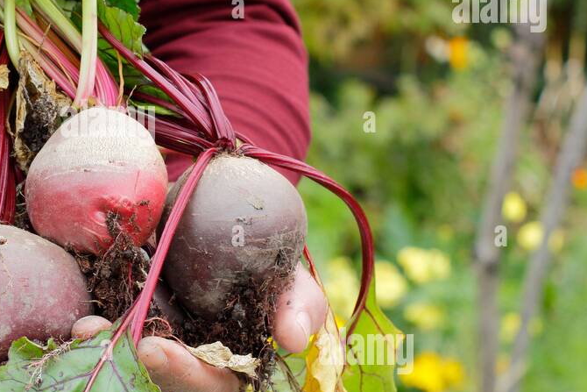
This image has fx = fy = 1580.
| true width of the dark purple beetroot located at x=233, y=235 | 60 millimeters. |
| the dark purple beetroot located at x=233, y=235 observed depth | 648 millimeters. |
